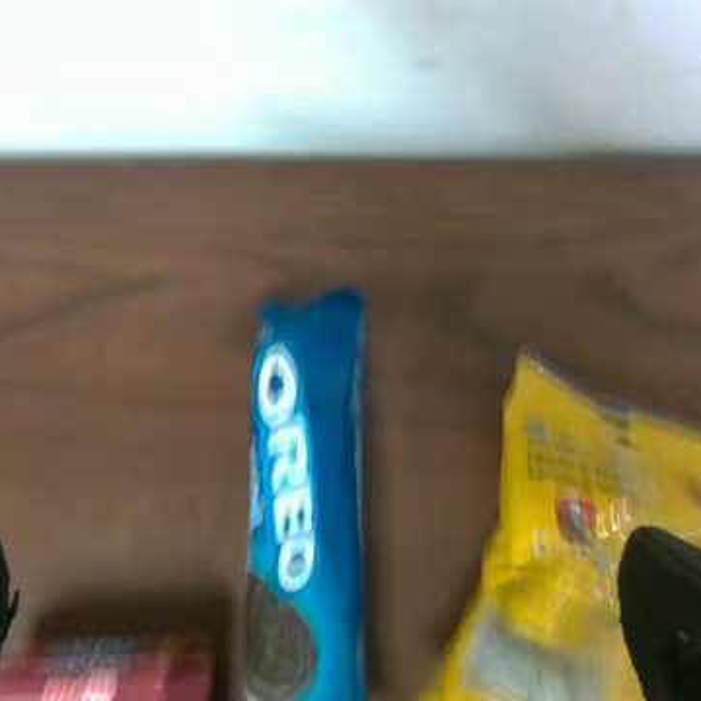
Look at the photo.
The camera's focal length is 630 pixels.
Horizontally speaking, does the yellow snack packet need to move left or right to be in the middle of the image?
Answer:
left
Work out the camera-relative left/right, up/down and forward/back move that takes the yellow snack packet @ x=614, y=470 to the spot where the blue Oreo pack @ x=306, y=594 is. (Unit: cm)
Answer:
11.8 centimeters to the left, 3.5 centimeters down, 3.0 centimeters back
